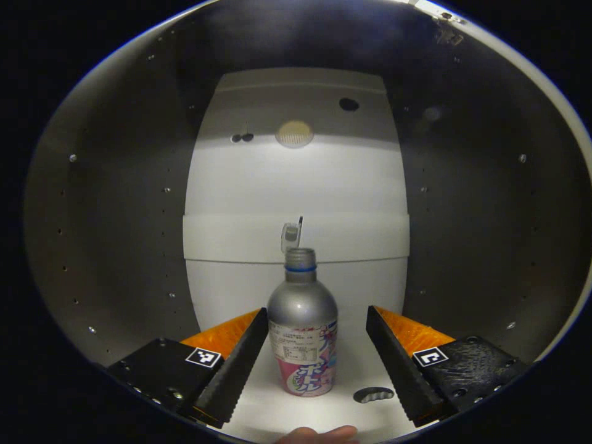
- Range to pixel (x=378, y=364) (centimeters)?
- about 24.7 cm
- Depth of the upright aluminium bottle near (x=303, y=327) from the viewer (centimeters)?
- about 12.9 cm
- Give the depth of pixel (x=384, y=109) relative to the camera. Report lengths in centimeters.
- about 29.2 cm
- Work out how far pixel (x=367, y=105) is from the upright aluminium bottle near (x=303, y=327). Report lengths in centimeters.
- about 40.0 cm
- Now find how far pixel (x=388, y=282) is from pixel (x=409, y=164). Report lengths in centimeters.
- about 21.1 cm
- What depth would a depth sensor at the camera report for pixel (x=278, y=225) (centimeters)?
- about 27.2 cm
- Please report the distance between the lens and pixel (x=201, y=167). Report lengths in centimeters.
- about 28.1 cm
- Please determine how far apart pixel (x=384, y=109) and pixel (x=378, y=364) are. Report lengths in centimeters.
- about 54.8 cm
